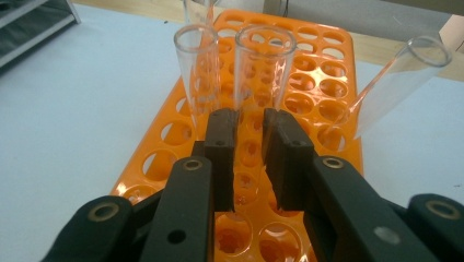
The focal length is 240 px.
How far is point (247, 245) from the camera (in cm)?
10.4
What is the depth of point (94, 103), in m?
0.215
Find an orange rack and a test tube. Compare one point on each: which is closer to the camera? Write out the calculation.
Orange rack: pixel (259, 231), depth ≈ 10.8 cm
Test tube: pixel (424, 57), depth ≈ 8.2 cm
Compare the depths: 8.2 < 10.8
Answer: test tube
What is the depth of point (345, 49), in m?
0.198
